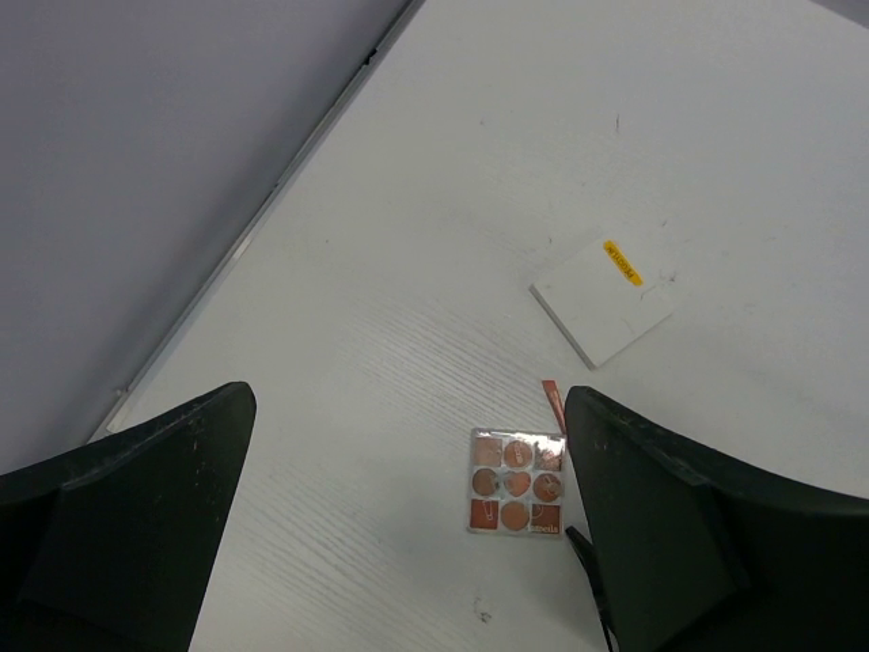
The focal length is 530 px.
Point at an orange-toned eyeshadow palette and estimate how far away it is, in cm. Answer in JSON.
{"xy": [513, 488], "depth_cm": 35.9}
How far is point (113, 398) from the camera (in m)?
0.40
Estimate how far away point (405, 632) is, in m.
0.35
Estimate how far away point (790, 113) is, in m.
0.42
